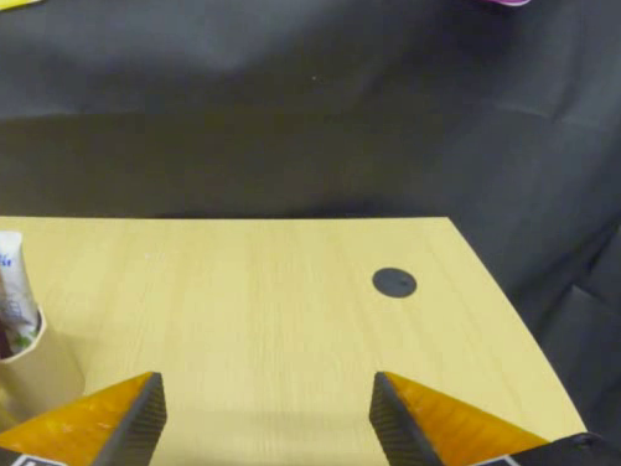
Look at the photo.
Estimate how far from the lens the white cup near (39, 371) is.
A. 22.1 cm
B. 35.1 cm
A
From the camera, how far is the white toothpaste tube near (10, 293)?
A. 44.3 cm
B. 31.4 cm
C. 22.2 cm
C
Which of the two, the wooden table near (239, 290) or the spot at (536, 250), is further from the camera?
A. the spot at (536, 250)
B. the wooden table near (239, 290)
A
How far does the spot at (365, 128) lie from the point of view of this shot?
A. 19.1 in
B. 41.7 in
A
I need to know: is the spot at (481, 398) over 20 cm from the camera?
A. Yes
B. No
A
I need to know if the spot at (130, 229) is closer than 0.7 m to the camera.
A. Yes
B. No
A
